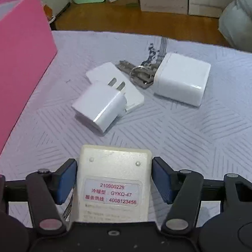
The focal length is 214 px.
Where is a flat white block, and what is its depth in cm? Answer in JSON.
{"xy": [105, 72], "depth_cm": 26.7}
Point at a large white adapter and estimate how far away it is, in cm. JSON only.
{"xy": [183, 79], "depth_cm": 20.7}
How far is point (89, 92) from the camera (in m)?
0.22
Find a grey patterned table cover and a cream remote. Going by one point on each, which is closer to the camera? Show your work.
Grey patterned table cover: at (232, 131), depth ≈ 18.9 cm
Cream remote: at (114, 174), depth ≈ 12.2 cm
Depths: 12.2 < 18.9
Answer: cream remote
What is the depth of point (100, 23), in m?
1.83
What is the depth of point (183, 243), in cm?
4.8
